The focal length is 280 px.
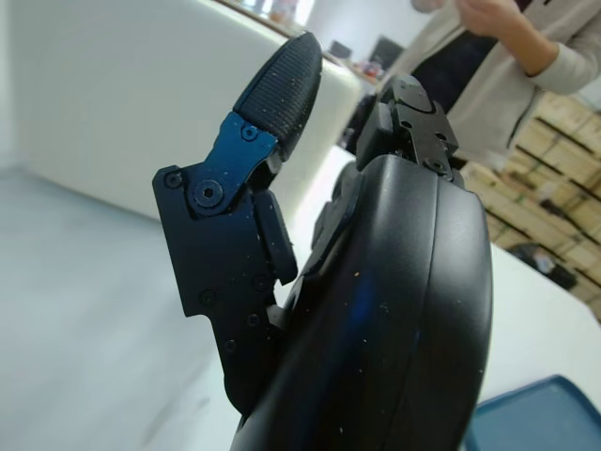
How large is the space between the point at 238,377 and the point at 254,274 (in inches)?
0.94

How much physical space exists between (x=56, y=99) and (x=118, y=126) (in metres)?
0.044

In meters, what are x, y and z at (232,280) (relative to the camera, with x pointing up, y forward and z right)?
(-0.014, 0.069, -0.015)

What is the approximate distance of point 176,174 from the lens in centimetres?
7.0

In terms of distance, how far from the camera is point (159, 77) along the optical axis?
7.22 inches

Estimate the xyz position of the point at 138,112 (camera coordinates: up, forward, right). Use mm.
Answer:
(77, 199, -109)

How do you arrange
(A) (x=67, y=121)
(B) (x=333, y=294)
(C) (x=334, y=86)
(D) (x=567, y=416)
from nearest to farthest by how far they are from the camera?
(B) (x=333, y=294), (C) (x=334, y=86), (A) (x=67, y=121), (D) (x=567, y=416)

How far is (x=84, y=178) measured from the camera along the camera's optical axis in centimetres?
23.8

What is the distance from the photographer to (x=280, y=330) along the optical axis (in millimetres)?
67

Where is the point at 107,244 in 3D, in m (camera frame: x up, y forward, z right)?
(-0.018, 0.228, -0.149)

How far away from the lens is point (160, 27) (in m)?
0.166

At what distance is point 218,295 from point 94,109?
0.205 m

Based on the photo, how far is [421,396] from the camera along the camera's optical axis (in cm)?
5.0

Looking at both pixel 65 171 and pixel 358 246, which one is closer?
pixel 358 246

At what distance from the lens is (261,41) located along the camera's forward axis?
0.546ft

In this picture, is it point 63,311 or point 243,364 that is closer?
point 243,364

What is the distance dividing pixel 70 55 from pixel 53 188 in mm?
124

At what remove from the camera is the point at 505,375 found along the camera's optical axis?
29.2 centimetres

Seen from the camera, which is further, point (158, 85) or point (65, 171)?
point (65, 171)

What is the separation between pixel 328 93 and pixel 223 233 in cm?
13.5

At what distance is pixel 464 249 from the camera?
6.4 centimetres

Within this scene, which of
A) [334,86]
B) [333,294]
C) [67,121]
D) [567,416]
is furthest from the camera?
[567,416]

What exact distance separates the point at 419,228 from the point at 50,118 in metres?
0.264
